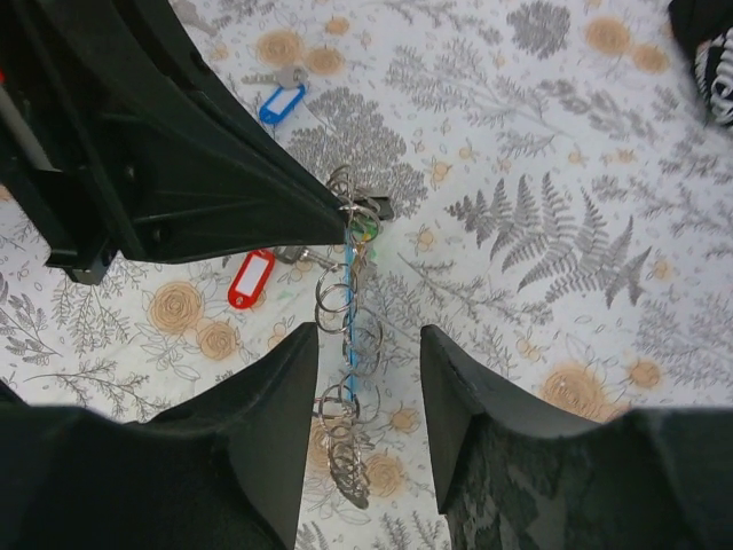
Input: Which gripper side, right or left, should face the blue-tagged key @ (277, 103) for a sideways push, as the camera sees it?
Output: left
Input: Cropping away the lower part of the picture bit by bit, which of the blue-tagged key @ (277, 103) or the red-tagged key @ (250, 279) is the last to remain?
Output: the blue-tagged key
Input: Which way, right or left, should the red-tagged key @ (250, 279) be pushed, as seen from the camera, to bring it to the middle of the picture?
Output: right
